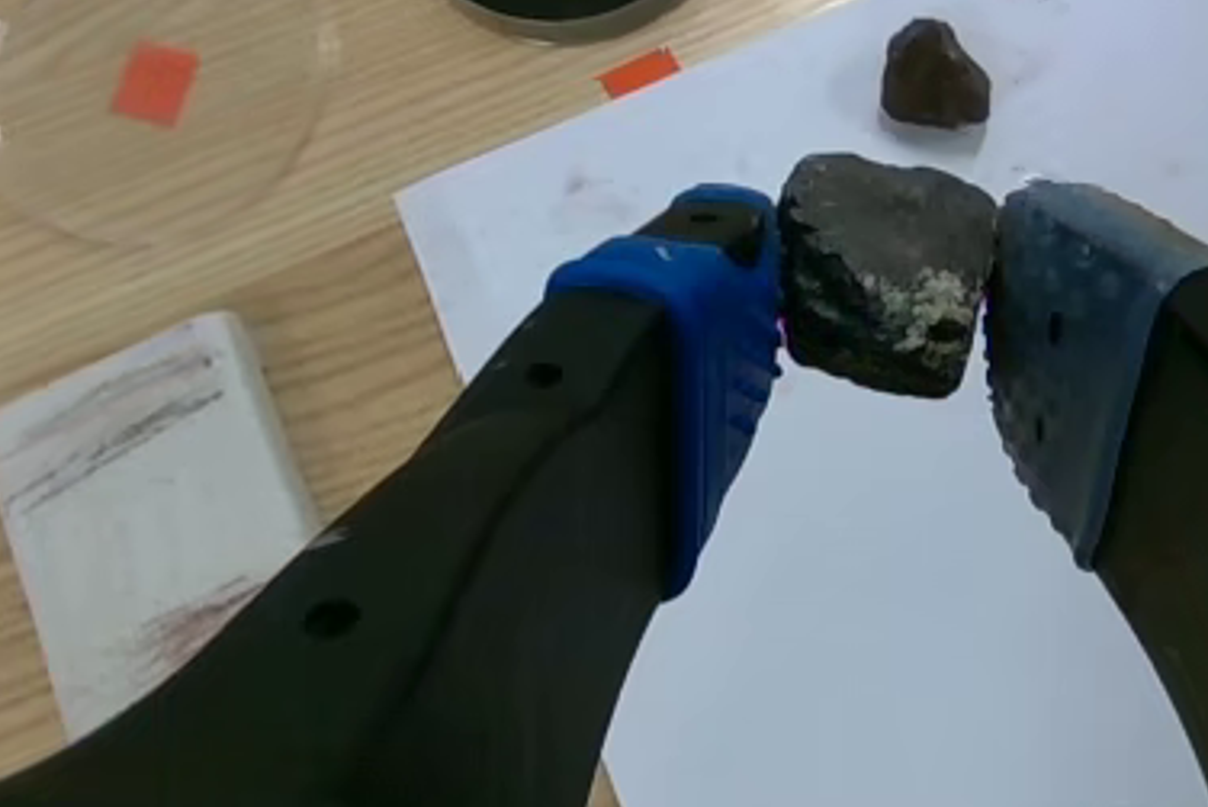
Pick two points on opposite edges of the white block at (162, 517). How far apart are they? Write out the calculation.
Real size ≈ 6.3 cm
Endpoints: (16, 572), (293, 470)
Size in the image = sqrt((293 - 16)^2 + (572 - 470)^2) = 295 px
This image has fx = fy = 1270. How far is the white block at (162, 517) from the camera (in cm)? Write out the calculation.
Distance = focal length * real size / size in the image = 1270 * 6.3 / 295 = 27.1 cm
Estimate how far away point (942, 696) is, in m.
0.27
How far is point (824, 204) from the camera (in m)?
0.14
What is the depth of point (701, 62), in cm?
31.9
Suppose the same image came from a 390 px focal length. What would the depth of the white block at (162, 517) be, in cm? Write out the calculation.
Distance = focal length * real size / size in the image = 390 * 6.3 / 295 = 8.3 cm
